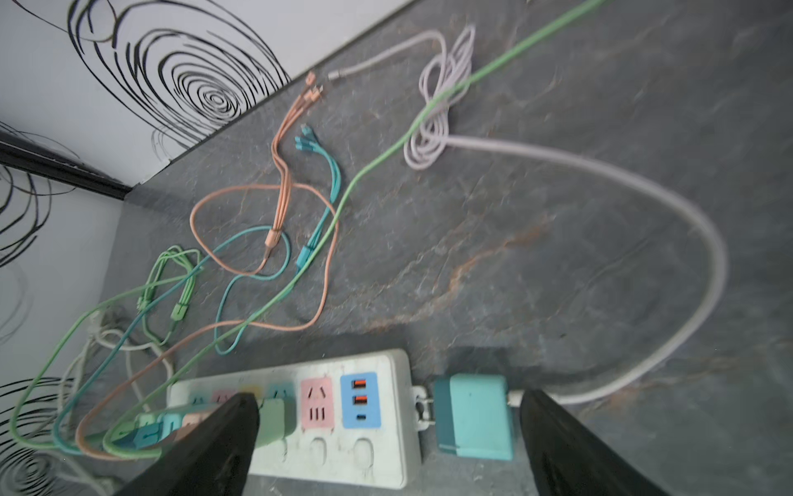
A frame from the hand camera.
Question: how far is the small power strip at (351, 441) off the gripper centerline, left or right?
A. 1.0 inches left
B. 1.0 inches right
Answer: A

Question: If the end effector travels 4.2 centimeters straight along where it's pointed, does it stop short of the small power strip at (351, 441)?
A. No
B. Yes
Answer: B

